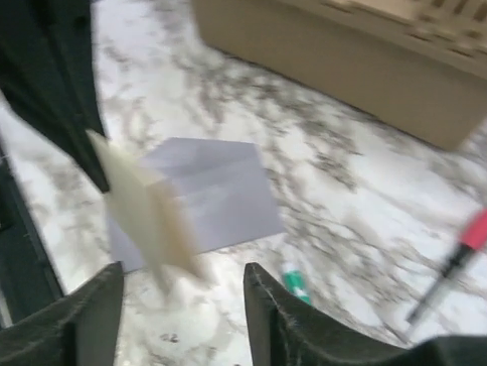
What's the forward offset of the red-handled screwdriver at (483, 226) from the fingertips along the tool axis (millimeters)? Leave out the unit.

195

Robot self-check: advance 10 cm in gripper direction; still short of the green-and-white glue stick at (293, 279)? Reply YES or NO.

YES

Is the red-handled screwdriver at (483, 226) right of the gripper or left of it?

right

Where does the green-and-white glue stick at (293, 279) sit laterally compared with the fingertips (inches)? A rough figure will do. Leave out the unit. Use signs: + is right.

4

